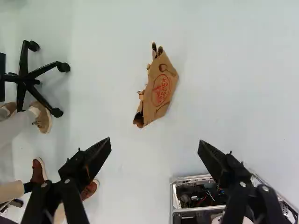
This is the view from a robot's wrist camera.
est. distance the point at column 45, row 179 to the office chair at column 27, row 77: 95.1 centimeters
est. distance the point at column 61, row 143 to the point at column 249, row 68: 160.8 centimeters
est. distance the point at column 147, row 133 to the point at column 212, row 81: 59.7 centimeters
